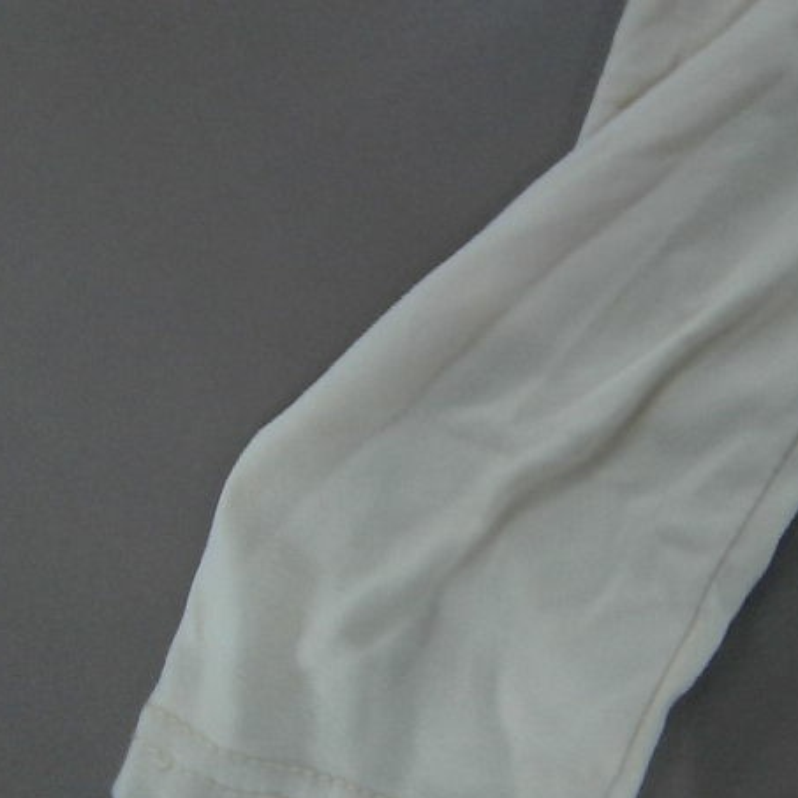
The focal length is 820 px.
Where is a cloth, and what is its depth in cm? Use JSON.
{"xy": [506, 527], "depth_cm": 17.0}
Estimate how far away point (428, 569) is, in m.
0.171
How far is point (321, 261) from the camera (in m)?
0.185
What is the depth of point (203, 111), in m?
0.192
